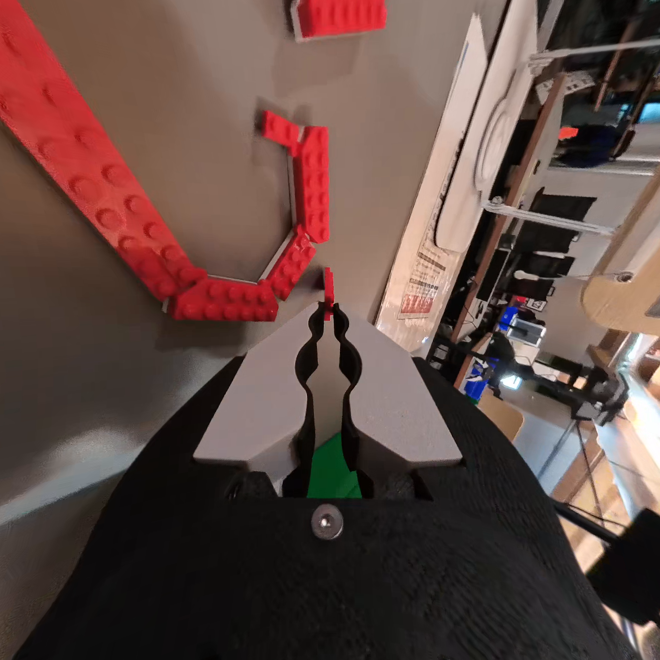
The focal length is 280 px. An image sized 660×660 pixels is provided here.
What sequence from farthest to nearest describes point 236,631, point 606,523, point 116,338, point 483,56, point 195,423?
point 606,523 > point 483,56 > point 116,338 > point 195,423 > point 236,631

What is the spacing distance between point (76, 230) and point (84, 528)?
0.381 ft

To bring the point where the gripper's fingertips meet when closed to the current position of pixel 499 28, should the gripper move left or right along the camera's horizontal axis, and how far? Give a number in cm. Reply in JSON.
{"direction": "right", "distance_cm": 14.2}

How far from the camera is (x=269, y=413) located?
0.249ft

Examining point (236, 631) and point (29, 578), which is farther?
point (29, 578)

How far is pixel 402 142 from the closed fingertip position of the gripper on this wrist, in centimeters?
12.3

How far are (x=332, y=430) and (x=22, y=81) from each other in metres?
0.28

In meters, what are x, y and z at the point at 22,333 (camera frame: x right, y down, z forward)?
(-0.084, 0.001, 0.075)

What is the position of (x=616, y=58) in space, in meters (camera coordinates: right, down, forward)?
(2.698, -2.553, 2.605)

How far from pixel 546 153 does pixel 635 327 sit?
164.8 centimetres

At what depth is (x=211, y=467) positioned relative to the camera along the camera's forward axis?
63 millimetres

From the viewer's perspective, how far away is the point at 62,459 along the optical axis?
0.311 ft

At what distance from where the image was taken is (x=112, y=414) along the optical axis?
4.04 inches

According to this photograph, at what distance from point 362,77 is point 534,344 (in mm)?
3584

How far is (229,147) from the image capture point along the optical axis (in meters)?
0.10

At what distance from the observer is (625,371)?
15.856 ft

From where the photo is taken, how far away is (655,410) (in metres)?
3.54

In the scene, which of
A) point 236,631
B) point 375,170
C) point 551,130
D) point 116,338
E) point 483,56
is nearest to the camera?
point 236,631

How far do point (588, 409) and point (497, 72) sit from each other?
1498 mm

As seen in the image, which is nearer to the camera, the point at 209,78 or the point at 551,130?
the point at 209,78

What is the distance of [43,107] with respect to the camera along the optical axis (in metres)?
0.06

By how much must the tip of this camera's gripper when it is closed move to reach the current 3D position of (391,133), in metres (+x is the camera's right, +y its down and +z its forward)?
(0.038, -0.107, 0.016)

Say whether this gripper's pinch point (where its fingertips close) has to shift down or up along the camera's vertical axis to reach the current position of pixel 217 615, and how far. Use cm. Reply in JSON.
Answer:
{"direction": "down", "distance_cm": 5.5}

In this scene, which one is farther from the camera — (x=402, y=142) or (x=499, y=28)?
(x=499, y=28)

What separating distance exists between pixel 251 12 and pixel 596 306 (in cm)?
40.1

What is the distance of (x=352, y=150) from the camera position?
0.15 meters

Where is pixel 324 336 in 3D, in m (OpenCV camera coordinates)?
(-0.004, 0.004, 0.199)
